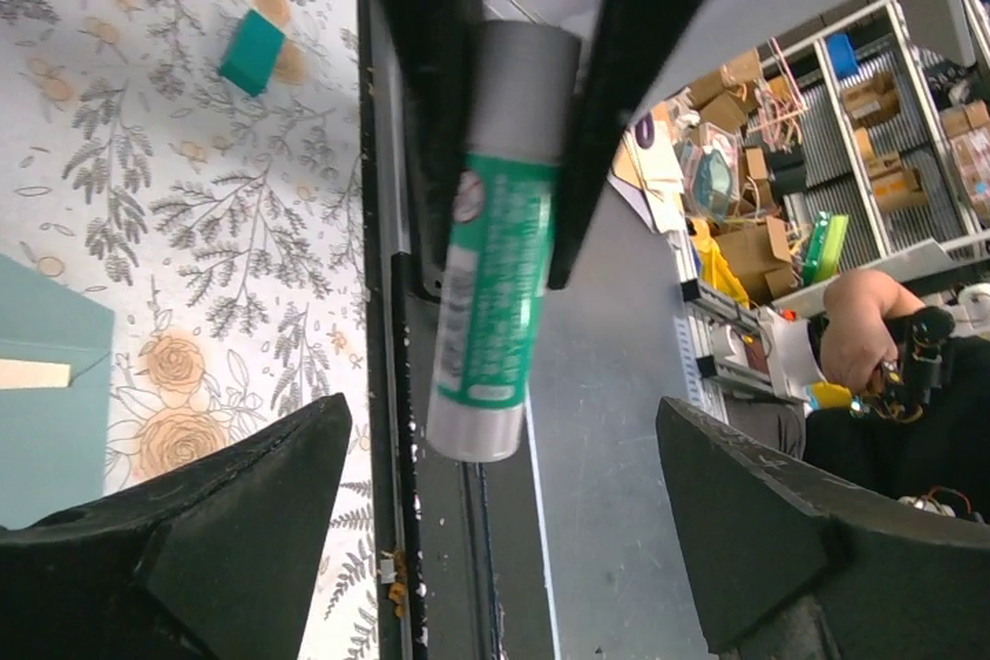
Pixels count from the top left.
forward gap from the gripper tips along the gripper's axis to the envelope (centimetres): 3.3
sideways offset of the glue stick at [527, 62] from fingertips (centimetres; count right as positive): 0.5
the envelope left-right relation to gripper: left
the glue stick offset from the gripper tips along pointing direction (centimetres): 1.7
